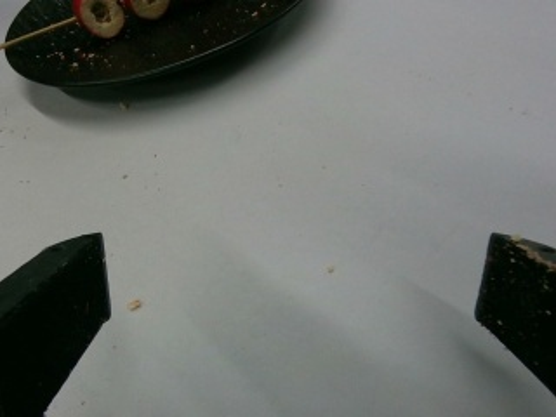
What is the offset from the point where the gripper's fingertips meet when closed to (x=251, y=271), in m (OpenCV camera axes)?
(-0.012, 0.013, 0.017)

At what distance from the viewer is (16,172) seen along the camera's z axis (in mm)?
181

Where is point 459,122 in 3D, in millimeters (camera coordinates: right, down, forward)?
(73, -35, 156)

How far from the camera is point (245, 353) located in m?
0.114

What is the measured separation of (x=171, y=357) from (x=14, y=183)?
128mm

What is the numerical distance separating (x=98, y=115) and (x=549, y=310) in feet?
0.681

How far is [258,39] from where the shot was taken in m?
0.220

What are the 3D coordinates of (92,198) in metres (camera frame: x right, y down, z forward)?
(-0.082, -0.004, 0.162)

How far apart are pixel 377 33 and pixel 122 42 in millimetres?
149

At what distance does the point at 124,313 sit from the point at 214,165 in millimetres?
70

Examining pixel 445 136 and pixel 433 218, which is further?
pixel 445 136

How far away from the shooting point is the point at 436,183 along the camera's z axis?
0.140 meters

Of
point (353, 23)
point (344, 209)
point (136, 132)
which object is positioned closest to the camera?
point (344, 209)

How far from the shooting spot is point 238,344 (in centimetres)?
11.5

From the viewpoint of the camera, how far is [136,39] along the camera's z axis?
224mm

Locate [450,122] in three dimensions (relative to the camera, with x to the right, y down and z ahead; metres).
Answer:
(0.070, -0.035, 0.157)

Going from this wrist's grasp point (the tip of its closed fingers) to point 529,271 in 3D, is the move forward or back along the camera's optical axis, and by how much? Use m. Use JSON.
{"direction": "back", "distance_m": 0.037}

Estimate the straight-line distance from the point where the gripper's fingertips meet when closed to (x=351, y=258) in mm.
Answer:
28

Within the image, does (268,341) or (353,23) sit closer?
(268,341)

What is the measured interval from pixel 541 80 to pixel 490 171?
0.057 m

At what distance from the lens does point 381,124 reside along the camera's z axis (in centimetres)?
16.2

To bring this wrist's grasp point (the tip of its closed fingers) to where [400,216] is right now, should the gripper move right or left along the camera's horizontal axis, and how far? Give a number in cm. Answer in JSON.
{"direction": "right", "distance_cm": 4.0}

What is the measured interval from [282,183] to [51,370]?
0.104 meters

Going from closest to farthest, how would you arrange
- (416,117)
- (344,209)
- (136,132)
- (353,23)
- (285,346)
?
(285,346)
(344,209)
(416,117)
(136,132)
(353,23)

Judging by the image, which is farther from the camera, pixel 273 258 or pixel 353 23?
pixel 353 23

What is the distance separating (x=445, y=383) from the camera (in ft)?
0.335

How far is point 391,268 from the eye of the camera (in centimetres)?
12.3
